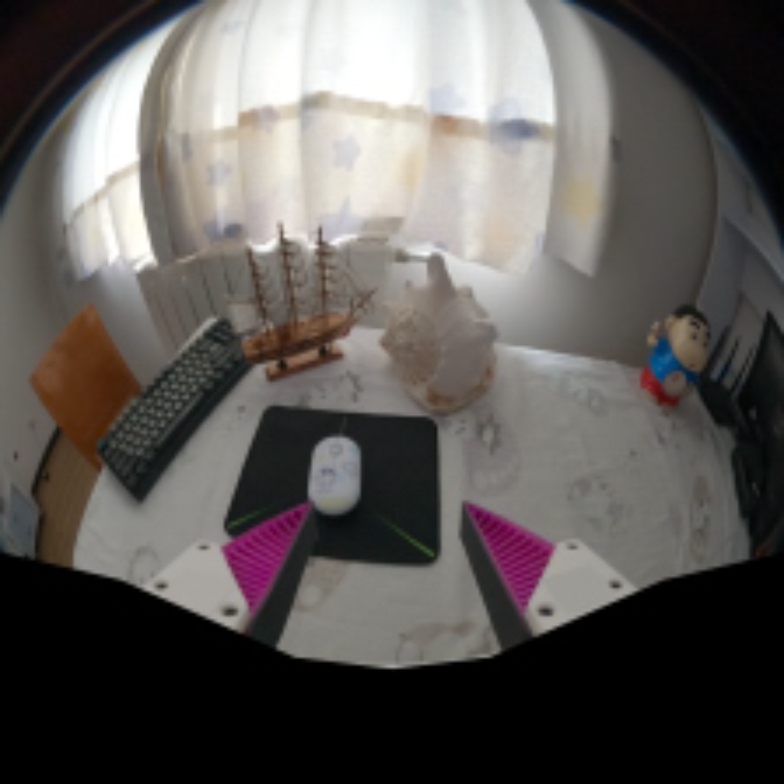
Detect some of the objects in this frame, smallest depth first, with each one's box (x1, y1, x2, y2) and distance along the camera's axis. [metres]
white computer mouse: [308, 438, 360, 514], 0.314 m
black mouse pad: [224, 406, 441, 564], 0.328 m
black keyboard: [98, 318, 248, 500], 0.329 m
large white seashell: [382, 252, 497, 413], 0.404 m
wooden model ship: [242, 224, 374, 382], 0.413 m
white radiator: [136, 242, 406, 357], 0.721 m

